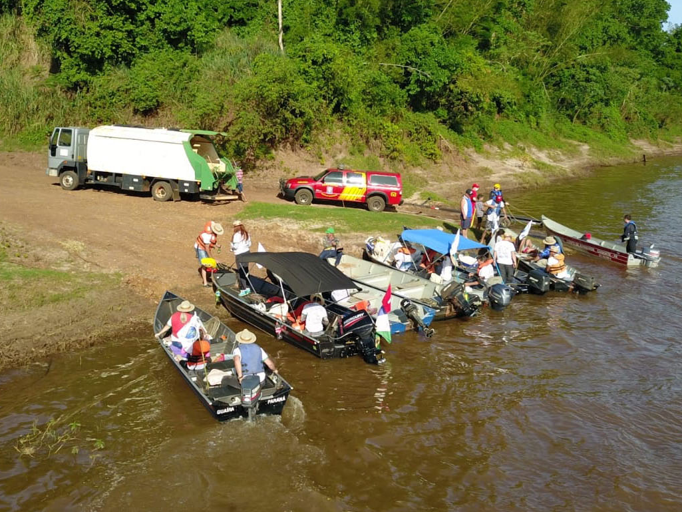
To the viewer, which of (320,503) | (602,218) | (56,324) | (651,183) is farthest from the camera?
(651,183)

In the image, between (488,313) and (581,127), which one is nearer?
(488,313)

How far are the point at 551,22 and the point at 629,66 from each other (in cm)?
1481

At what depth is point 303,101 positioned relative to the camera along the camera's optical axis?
1141 inches

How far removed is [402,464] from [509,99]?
34.3m

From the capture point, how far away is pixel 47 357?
1161 centimetres

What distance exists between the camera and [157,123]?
30393mm

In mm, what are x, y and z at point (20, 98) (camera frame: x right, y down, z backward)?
(-16443, -8080, -30349)

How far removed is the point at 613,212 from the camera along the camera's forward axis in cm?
3010

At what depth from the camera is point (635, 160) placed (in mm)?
52074

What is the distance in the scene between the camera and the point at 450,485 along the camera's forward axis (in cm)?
891

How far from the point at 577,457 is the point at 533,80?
4566 cm

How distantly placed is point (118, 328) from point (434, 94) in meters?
29.1

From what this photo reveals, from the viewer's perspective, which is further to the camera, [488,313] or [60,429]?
[488,313]

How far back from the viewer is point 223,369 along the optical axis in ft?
35.0

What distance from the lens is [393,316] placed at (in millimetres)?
14180

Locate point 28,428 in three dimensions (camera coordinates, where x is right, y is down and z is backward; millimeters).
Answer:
(-4999, 2761, -9416)

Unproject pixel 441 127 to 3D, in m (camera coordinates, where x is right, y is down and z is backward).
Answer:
(6.27, -8.01, -37.29)

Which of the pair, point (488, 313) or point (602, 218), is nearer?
point (488, 313)

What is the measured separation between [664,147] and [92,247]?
59.8 metres

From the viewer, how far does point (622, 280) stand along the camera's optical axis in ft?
64.1

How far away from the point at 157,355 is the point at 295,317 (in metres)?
3.05

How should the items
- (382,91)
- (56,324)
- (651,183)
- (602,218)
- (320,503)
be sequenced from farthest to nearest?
(651,183)
(382,91)
(602,218)
(56,324)
(320,503)
